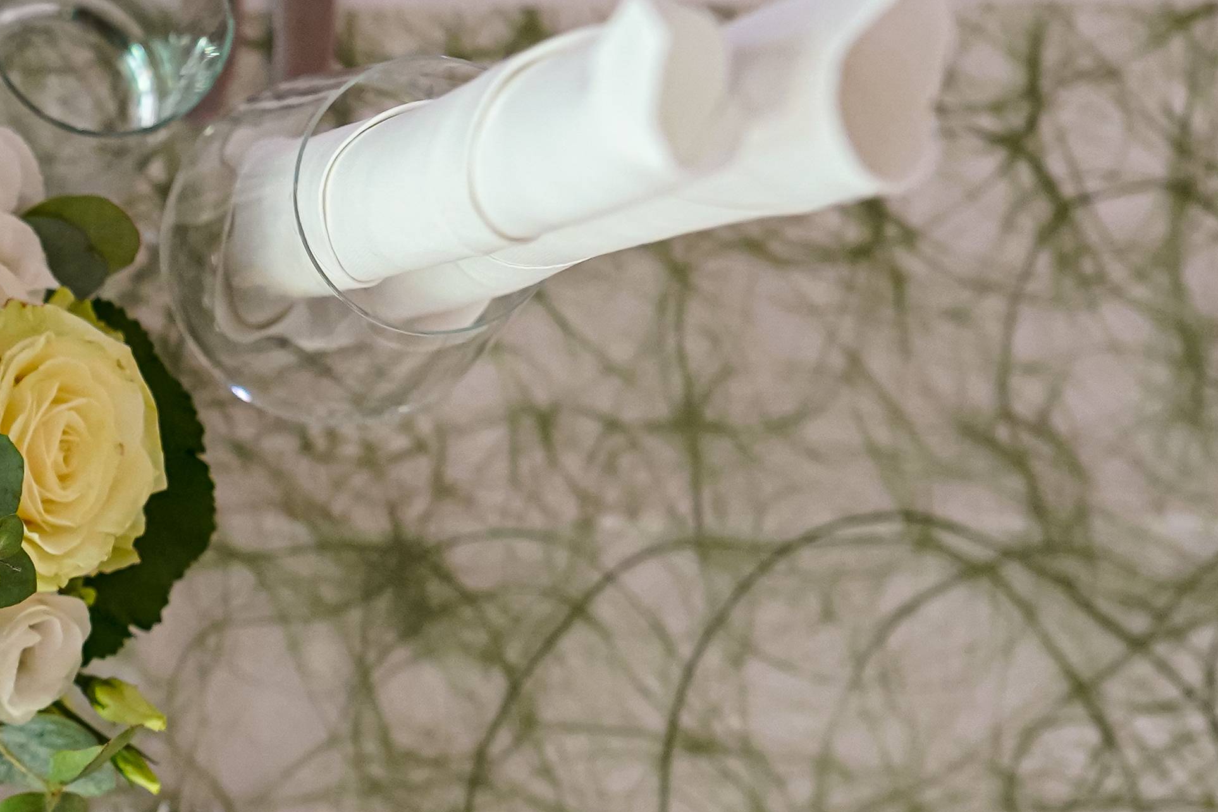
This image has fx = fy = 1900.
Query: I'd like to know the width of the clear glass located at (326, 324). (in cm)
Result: approximately 9.4 cm
